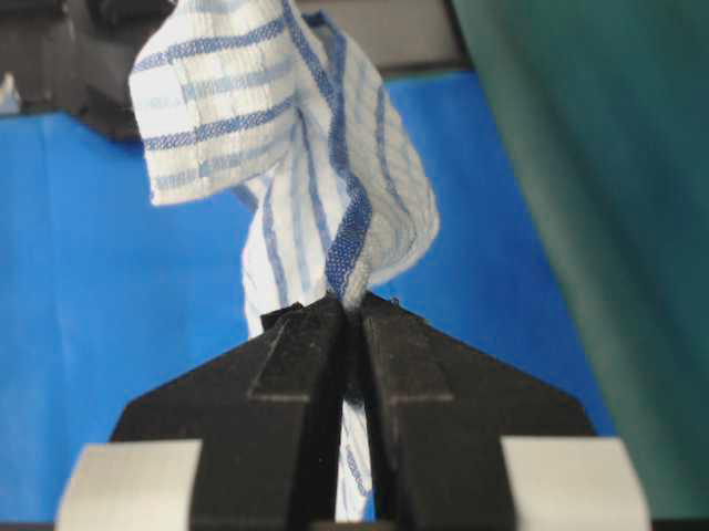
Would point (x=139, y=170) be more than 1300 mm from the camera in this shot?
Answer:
no
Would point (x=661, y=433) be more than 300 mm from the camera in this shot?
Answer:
yes
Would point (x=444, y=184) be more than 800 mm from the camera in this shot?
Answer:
no
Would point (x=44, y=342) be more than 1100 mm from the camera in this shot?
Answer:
no
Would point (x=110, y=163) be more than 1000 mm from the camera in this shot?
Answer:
no
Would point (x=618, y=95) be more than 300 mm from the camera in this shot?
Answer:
yes
